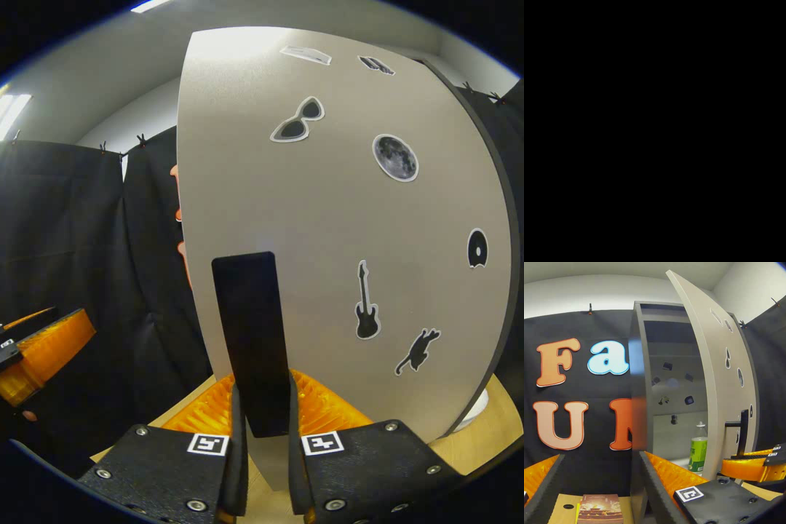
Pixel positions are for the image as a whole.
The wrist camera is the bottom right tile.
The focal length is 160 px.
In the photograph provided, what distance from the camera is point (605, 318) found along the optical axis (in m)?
0.919

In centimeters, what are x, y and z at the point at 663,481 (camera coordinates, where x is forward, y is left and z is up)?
(10.0, -1.2, -7.4)

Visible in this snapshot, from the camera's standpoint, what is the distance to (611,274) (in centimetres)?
136.7

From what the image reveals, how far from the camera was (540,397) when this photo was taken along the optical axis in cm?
65.5

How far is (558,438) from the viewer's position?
0.646 meters

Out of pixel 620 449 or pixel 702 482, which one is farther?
pixel 620 449

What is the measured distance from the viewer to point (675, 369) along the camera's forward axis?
733 millimetres

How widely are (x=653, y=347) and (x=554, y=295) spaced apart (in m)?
1.409

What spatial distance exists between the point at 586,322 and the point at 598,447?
88.6cm

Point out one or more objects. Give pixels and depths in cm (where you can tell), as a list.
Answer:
- green bottle (698, 449): 48.9 cm
- handle (743, 431)
- grey cabinet (639, 402)

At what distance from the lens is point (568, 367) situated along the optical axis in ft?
2.439

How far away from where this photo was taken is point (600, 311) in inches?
36.51

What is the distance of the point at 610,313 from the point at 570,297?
2.410ft

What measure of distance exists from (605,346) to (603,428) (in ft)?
1.746

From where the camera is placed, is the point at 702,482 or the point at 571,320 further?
the point at 571,320

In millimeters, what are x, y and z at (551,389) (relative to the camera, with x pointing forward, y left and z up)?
(684, 537, 14)

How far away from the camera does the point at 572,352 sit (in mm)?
777

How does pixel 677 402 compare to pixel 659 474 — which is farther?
pixel 677 402
